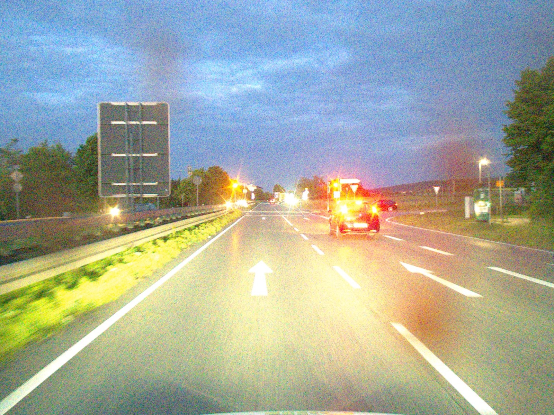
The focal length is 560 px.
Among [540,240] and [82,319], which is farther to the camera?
[540,240]

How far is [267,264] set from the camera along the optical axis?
13.1 meters

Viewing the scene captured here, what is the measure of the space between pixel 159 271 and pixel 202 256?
3.21 m

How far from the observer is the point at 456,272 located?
11.7 m

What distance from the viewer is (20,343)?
5.31m

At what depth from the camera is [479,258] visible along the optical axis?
578 inches

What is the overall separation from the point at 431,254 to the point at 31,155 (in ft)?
127

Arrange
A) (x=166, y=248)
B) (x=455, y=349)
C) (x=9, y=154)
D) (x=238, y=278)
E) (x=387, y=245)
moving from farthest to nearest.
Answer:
(x=9, y=154) > (x=387, y=245) > (x=166, y=248) > (x=238, y=278) > (x=455, y=349)

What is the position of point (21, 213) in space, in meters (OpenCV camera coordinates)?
(-19.56, 0.43, 42.92)

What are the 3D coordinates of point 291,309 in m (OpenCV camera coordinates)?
(0.21, 1.35, 7.78)

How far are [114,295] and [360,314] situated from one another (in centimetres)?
360

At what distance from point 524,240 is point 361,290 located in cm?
1350

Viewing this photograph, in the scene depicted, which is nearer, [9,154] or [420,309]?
[420,309]

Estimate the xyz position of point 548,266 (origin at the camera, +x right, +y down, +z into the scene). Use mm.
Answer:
(6320, 1310, 12962)

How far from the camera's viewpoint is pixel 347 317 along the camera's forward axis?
24.2ft

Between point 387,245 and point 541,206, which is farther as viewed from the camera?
point 541,206

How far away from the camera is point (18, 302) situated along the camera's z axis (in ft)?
19.8

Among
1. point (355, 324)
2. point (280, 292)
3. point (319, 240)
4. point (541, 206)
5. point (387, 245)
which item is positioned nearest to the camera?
point (355, 324)

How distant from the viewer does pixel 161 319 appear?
7.12 m

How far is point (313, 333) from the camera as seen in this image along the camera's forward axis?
6388 mm

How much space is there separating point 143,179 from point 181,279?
1044 centimetres

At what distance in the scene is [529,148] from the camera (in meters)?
48.0

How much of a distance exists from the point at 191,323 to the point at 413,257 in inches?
372
